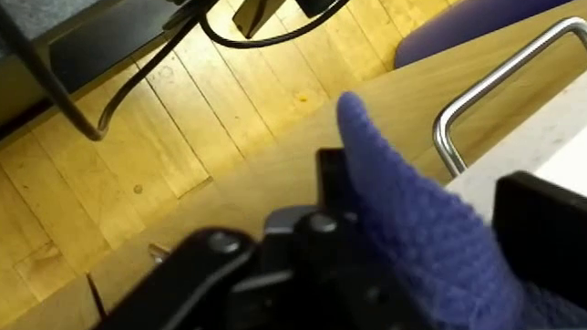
(1) How far away from the viewer does the drawer handle seen at (501, 72) sit?
[a] 579 millimeters
[b] 316 millimeters
Solution: b
(2) How far back from the lens is pixel (314, 230)?
[a] 62 millimeters
[b] 88 millimeters
[c] 125 millimeters
Solution: c
(3) What distance separates pixel (311, 99) from the camera?
[a] 1081 millimeters
[b] 589 millimeters
Solution: a
